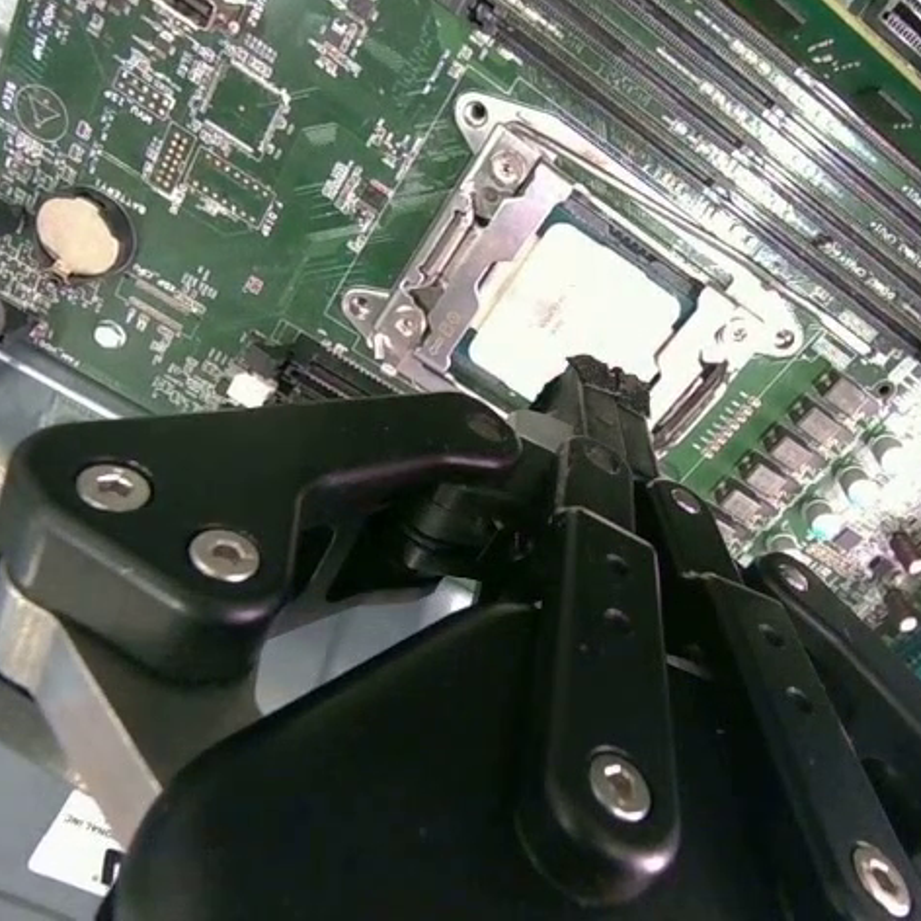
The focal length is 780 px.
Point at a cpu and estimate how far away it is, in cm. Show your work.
Pixel: (555, 299)
Opposite edges: (505, 285), (651, 375)
Span in the image = sqrt((651 - 505)^2 + (375 - 285)^2) = 172 px
Physical span ≈ 4.3 cm
Distance from the camera = focal length * physical span / span in the image = 780 * 4.3 / 172 = 19.5 cm
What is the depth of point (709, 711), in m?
0.085
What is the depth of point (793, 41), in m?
0.156
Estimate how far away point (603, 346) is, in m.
0.194
